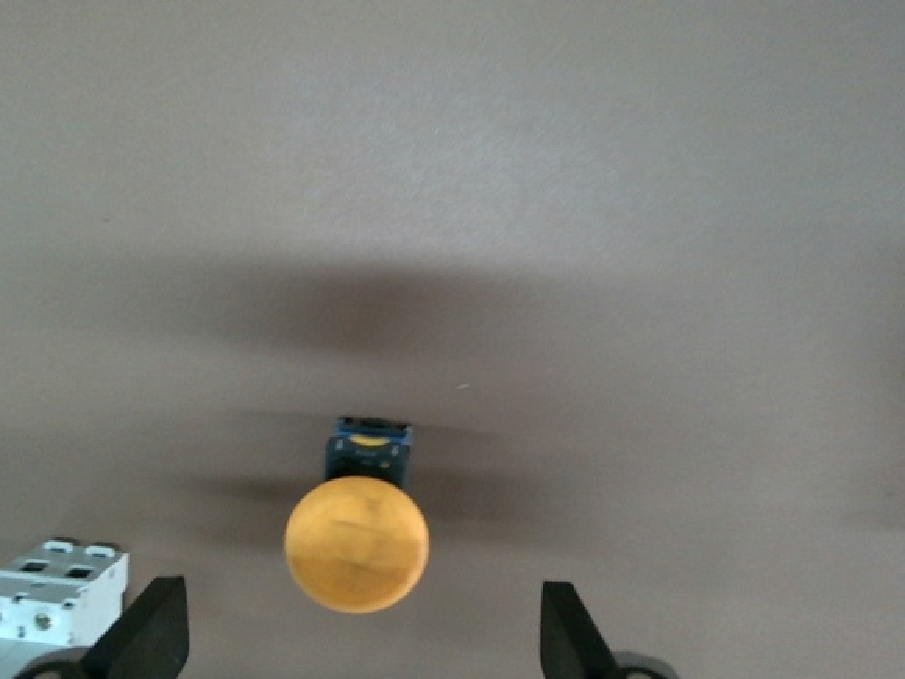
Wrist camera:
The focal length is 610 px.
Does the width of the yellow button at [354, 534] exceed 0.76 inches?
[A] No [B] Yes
B
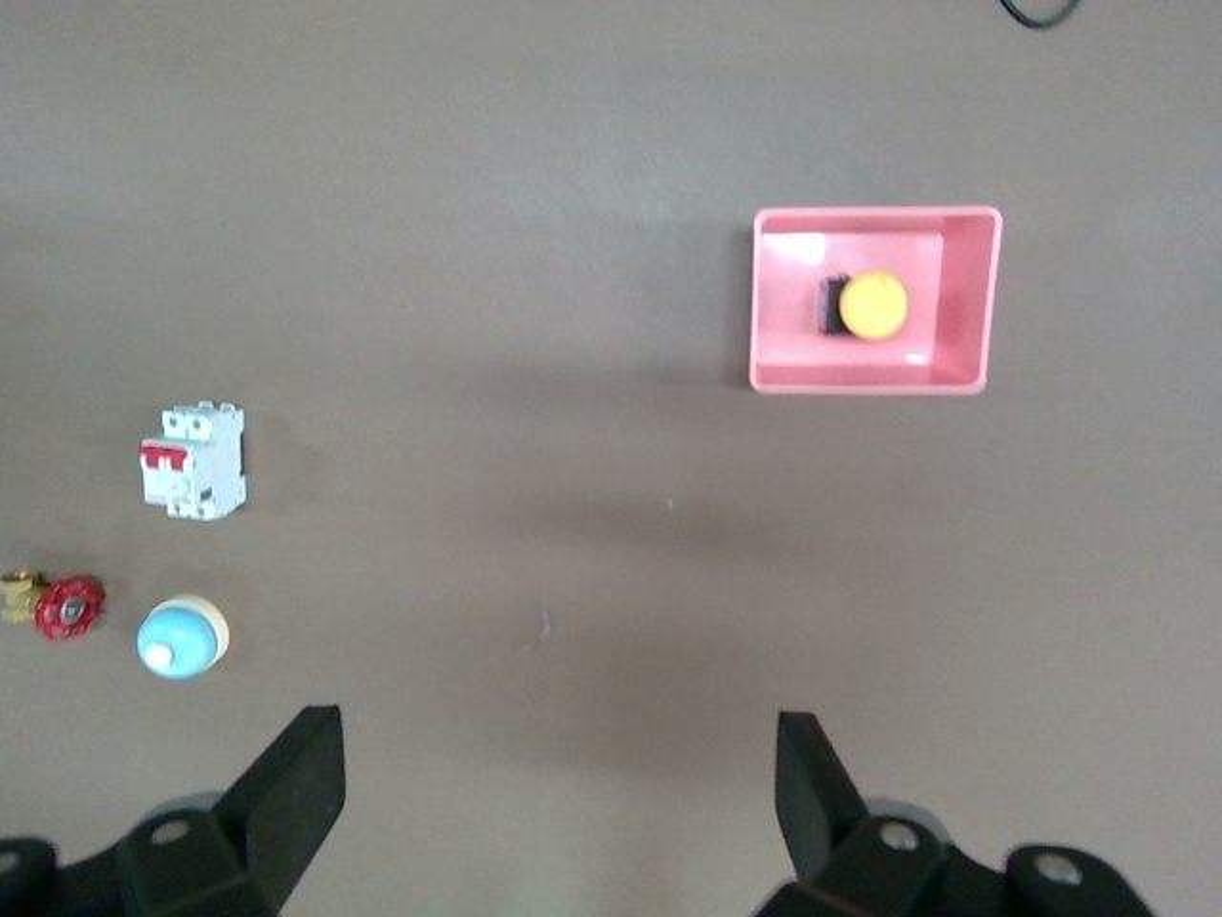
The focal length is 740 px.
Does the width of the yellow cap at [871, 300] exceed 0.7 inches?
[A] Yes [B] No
A
